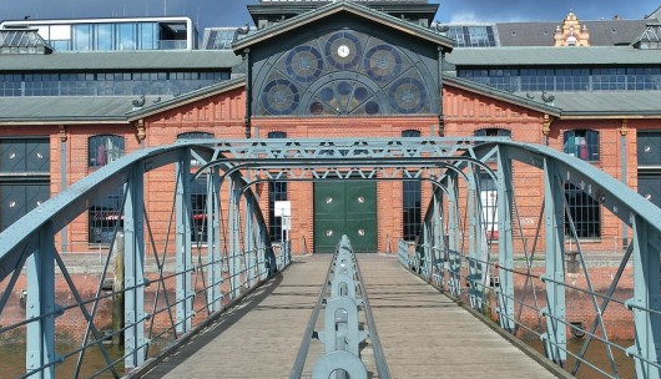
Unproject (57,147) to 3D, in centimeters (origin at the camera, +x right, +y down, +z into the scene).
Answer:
(-1121, -172, 3669)

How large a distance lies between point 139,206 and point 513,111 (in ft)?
87.3

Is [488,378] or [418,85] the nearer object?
[488,378]

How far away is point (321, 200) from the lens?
124 ft

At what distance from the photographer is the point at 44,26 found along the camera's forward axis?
2790 inches

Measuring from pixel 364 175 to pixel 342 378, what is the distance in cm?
2397

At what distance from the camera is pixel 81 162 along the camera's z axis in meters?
36.6

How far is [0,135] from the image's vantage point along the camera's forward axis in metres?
36.7

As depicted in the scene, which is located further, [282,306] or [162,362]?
[282,306]

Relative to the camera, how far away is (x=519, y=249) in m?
35.0

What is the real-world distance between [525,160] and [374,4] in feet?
99.0

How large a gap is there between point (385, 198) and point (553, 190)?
26.7 meters

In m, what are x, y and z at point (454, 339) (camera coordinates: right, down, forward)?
(1.76, 2.13, 12.42)

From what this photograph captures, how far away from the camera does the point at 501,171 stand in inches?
557

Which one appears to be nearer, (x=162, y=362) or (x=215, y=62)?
(x=162, y=362)

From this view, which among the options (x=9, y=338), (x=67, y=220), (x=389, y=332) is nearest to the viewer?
(x=67, y=220)

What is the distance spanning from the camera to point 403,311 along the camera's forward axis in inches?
640

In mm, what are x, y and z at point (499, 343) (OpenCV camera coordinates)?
(2304, 2100, 11924)

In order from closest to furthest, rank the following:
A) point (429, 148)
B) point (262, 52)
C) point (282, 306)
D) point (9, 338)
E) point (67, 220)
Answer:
point (67, 220) < point (282, 306) < point (429, 148) < point (9, 338) < point (262, 52)

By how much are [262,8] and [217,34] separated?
12.5 metres

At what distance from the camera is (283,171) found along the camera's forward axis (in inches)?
1129

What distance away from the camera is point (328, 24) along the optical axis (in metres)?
35.1

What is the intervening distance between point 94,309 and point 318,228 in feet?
94.8
